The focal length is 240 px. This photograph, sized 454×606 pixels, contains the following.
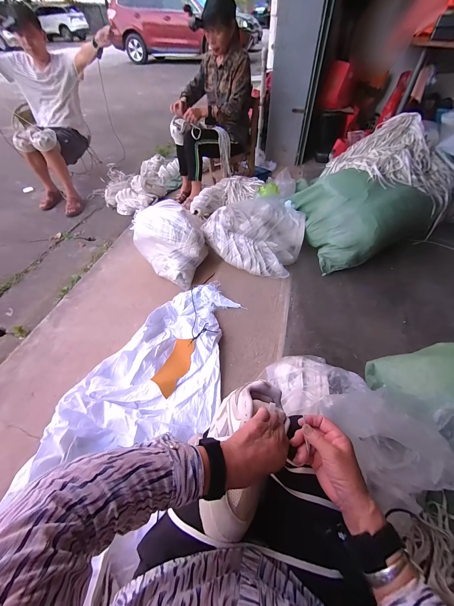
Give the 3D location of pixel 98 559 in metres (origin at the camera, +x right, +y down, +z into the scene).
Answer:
(-0.290, 0.580, 0.547)

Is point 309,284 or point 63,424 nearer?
point 63,424

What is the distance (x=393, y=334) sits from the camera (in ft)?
3.542

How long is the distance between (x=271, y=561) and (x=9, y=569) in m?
0.346

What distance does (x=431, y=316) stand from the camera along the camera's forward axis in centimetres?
115.5

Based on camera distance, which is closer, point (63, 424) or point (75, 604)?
point (75, 604)

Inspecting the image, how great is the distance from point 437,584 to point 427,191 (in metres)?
1.400

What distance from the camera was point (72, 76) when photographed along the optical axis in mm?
1882

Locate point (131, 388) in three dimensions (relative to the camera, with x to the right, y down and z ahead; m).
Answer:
(-0.363, 0.322, 0.916)

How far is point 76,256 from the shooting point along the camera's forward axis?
1.613m

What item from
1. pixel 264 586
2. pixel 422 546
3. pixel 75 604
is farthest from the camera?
pixel 422 546

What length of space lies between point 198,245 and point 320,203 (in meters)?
0.661

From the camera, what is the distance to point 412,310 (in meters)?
1.181

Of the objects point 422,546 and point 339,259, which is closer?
point 422,546

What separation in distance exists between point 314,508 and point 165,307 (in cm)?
94.0

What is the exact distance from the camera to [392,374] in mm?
741

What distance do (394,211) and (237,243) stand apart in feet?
2.482

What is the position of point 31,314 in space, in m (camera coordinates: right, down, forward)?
(-1.040, 0.061, 1.288)

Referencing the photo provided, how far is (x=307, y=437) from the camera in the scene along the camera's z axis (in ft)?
1.282

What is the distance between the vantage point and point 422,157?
119.1cm

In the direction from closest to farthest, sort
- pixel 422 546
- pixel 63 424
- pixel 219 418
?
1. pixel 219 418
2. pixel 422 546
3. pixel 63 424

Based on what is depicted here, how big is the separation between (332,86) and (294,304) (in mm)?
2046

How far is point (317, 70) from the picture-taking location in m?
1.752
